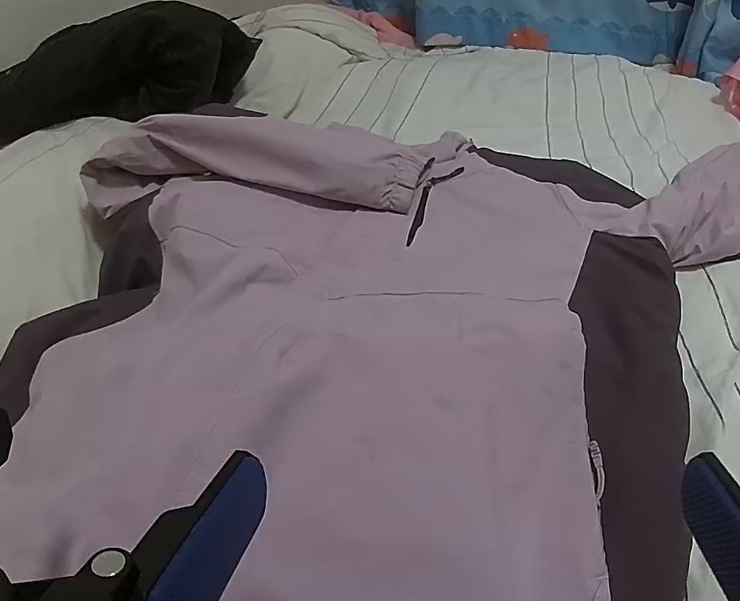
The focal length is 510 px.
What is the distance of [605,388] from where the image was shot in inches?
15.12

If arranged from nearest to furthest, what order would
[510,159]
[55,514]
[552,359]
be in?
[55,514] < [552,359] < [510,159]

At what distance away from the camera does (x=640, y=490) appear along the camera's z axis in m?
0.32

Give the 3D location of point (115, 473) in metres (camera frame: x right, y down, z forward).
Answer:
(-0.169, 0.106, 0.284)

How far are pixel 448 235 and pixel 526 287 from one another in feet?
0.34

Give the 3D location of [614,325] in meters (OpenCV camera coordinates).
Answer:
(0.221, 0.022, 0.423)

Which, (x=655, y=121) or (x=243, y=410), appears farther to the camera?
(x=655, y=121)

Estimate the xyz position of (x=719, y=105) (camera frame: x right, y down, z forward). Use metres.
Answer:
(0.675, -0.408, 0.780)

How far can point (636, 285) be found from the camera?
17.75 inches

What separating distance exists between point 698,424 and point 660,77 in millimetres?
810

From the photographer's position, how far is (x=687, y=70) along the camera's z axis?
926 millimetres

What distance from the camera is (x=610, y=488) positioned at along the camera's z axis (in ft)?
1.07

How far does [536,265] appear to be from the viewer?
1.532 feet

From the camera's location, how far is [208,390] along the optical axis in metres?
0.34

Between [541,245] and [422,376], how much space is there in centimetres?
21.7

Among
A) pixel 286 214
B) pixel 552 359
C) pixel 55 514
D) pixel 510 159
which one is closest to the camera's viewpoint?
pixel 55 514

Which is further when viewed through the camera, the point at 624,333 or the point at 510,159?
the point at 510,159

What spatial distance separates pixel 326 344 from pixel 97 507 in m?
0.20

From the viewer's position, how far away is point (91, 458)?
291mm

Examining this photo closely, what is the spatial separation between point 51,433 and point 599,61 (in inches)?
44.57

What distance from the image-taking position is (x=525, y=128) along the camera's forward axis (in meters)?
0.79

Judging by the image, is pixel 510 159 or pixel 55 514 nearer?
pixel 55 514

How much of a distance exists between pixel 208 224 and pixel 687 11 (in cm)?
123.8
